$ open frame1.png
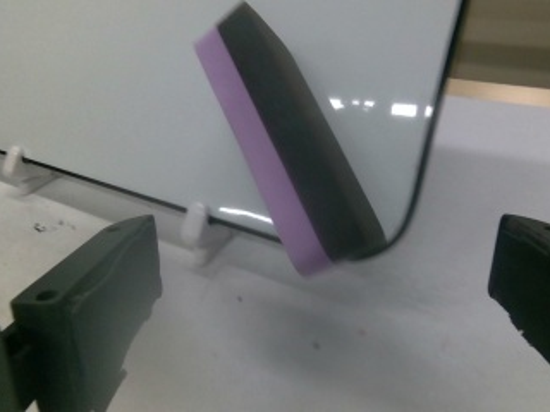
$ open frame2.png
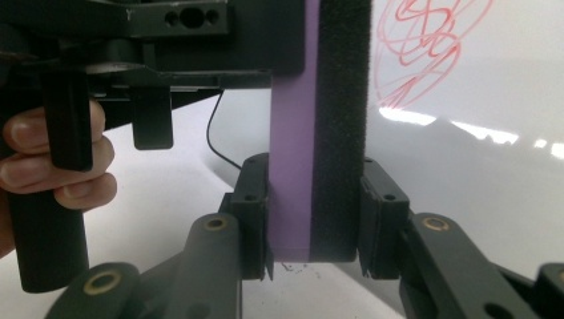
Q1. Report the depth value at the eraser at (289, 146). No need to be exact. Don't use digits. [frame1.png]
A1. thirteen centimetres

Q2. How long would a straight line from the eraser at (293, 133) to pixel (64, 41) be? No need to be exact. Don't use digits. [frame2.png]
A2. seven centimetres

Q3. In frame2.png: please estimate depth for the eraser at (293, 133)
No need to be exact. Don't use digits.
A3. eight centimetres

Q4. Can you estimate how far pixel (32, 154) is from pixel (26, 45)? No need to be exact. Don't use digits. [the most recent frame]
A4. eight centimetres

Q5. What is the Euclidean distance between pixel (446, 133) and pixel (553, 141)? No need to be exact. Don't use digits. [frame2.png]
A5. five centimetres

